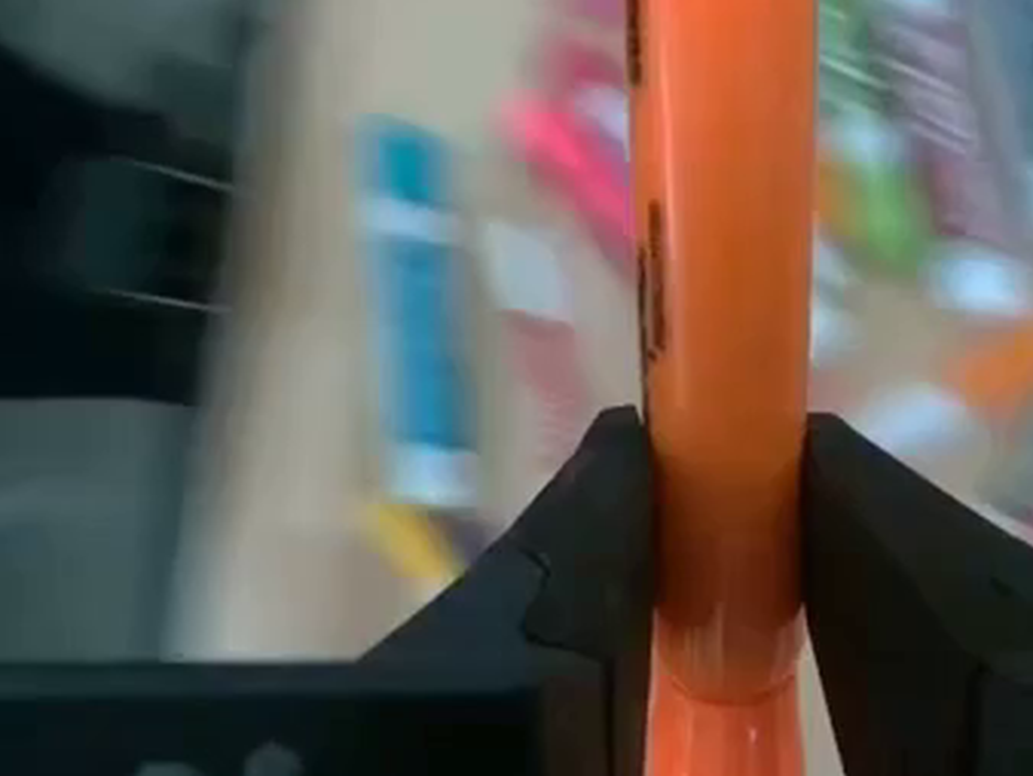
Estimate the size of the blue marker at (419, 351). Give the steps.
Physical span ≈ 12.5 cm
Endpoints: (402, 124), (431, 505)
Apparent span = √((431 − 402)² + (505 − 124)²) = 382 px
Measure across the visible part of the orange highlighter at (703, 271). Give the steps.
Physical span ≈ 1.5 cm
Endpoints: (637, 271), (808, 271)
Apparent span = 808 − 637 = 171 px
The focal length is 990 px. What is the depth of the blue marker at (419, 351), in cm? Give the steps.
Distance from the camera = focal length × physical span ÷ apparent span = 990 × 12.5 ÷ 382 = 32.4 cm
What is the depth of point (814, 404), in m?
0.264
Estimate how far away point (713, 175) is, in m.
0.084
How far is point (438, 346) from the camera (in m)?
0.310
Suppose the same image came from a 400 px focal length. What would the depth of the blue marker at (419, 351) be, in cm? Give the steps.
Distance from the camera = focal length × physical span ÷ apparent span = 400 × 12.5 ÷ 382 = 13.1 cm
